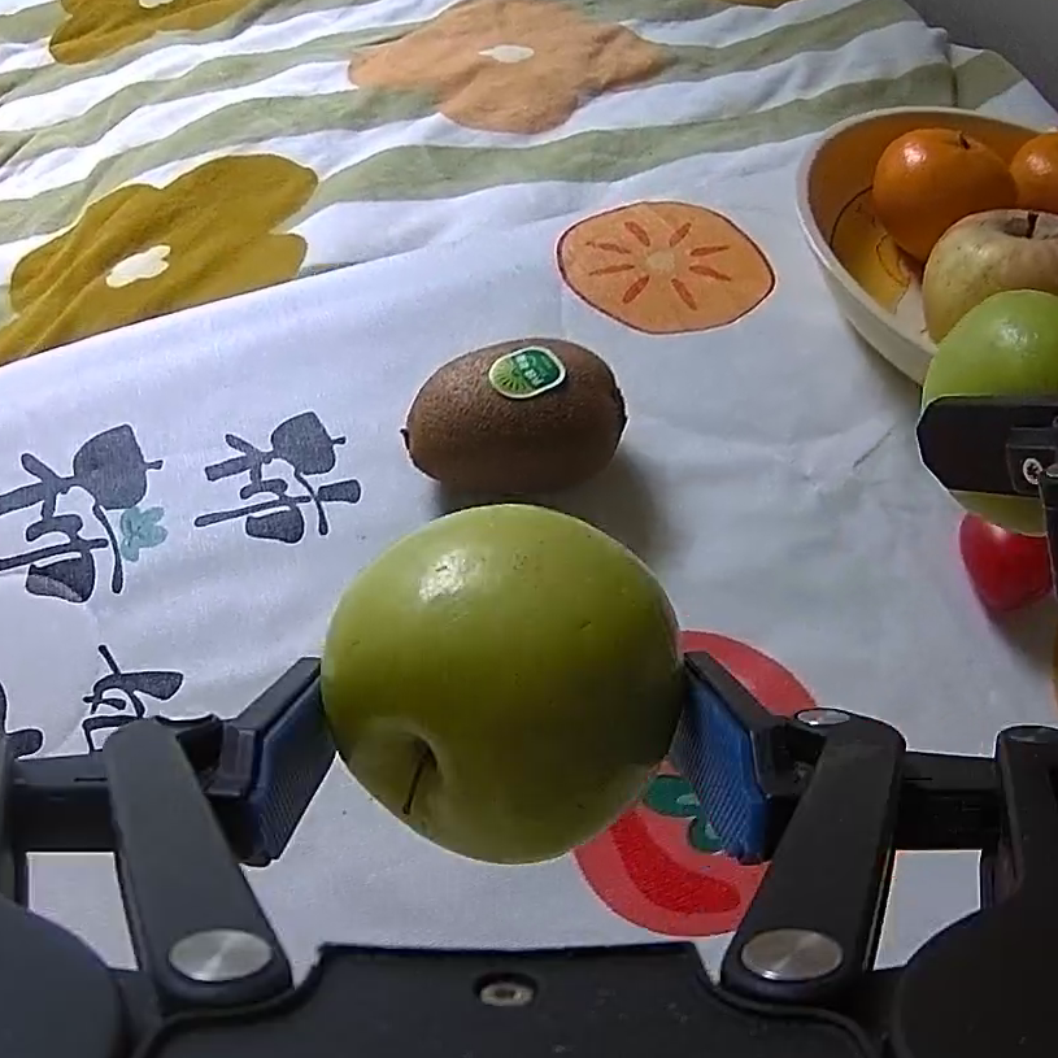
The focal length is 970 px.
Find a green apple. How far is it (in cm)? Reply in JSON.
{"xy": [503, 680], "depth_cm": 11.6}
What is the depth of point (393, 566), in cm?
13.1
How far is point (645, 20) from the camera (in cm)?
92.1
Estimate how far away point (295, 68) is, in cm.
85.7
